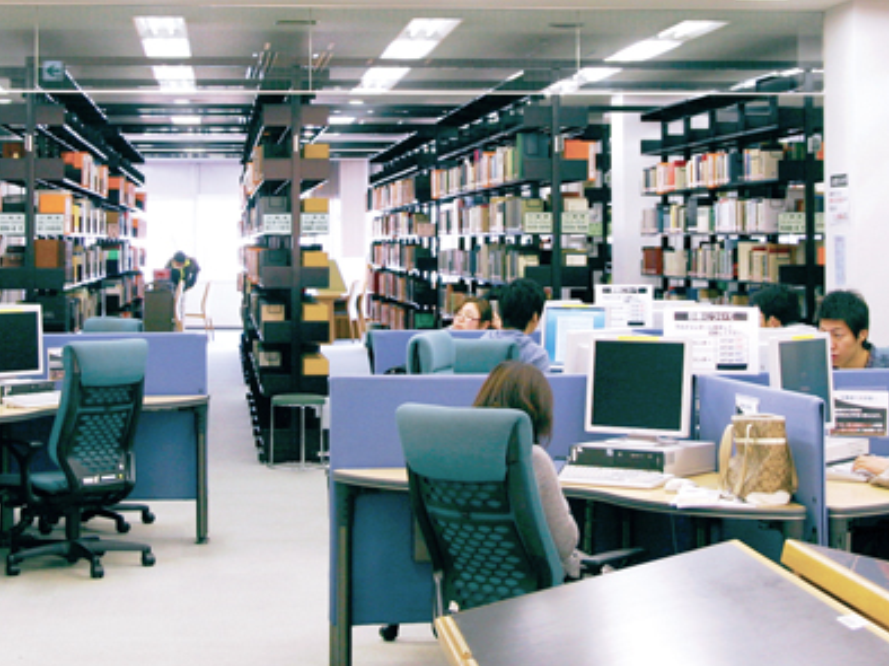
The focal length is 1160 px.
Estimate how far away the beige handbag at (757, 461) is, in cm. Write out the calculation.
Edge pixels: (745, 414), (745, 498)
Actual size ≈ 26.4 cm
Size in the image = 498 − 414 = 84 px
Distance = focal length × actual size ÷ size in the image = 1160 × 26.4 ÷ 84 = 364.6 cm
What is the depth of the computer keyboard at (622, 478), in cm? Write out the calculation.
Edge pixels: (558, 473), (666, 481)
Actual size ≈ 36.1 cm
Size in the image = √((666 − 558)² + (481 − 473)²) = 108 px
Distance = focal length × actual size ÷ size in the image = 1160 × 36.1 ÷ 108 = 387.7 cm
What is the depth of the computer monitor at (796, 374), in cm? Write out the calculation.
Edge pixels: (823, 332), (824, 424)
Actual size ≈ 33.2 cm
Size in the image = √((824 − 823)² + (424 − 332)²) = 92 px
Distance = focal length × actual size ÷ size in the image = 1160 × 33.2 ÷ 92 = 418.6 cm
